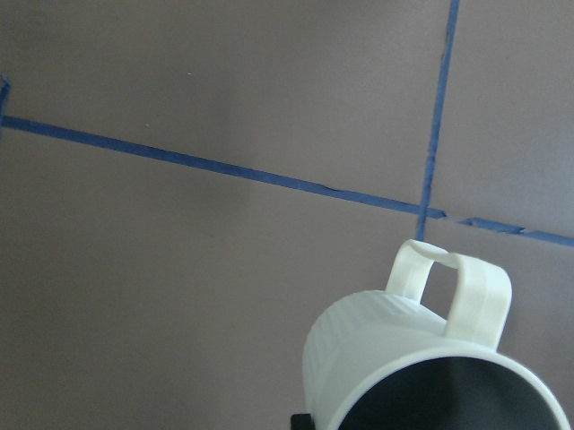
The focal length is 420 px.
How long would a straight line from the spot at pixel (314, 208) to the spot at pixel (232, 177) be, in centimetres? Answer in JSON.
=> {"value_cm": 8.4}
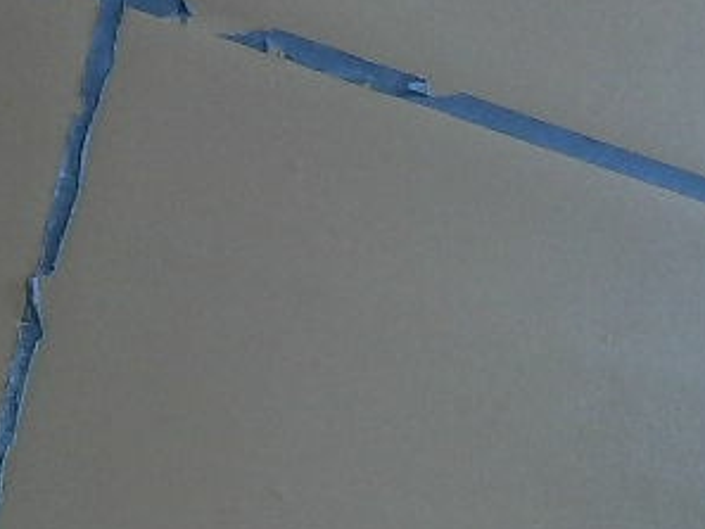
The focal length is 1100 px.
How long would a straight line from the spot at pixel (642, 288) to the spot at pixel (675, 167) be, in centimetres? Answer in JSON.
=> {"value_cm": 5.3}
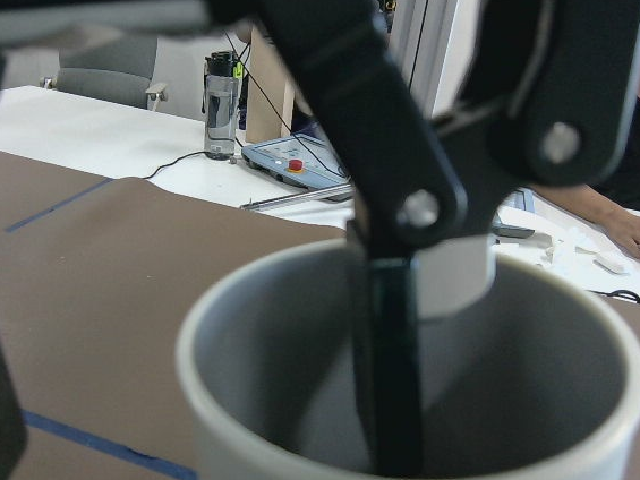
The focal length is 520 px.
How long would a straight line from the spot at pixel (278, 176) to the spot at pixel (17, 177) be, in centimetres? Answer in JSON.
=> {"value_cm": 50.6}
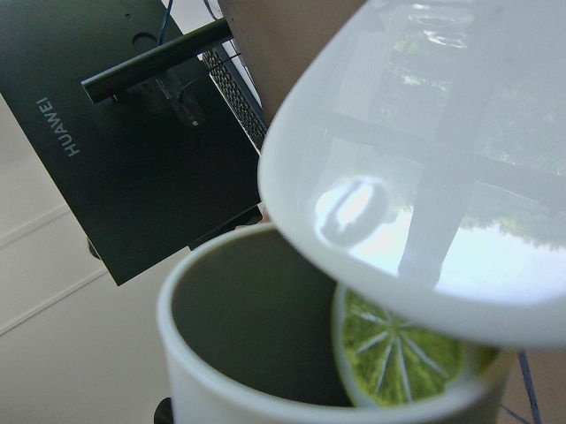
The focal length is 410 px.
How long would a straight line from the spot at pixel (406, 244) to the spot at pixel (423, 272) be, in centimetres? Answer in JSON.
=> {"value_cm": 1.4}
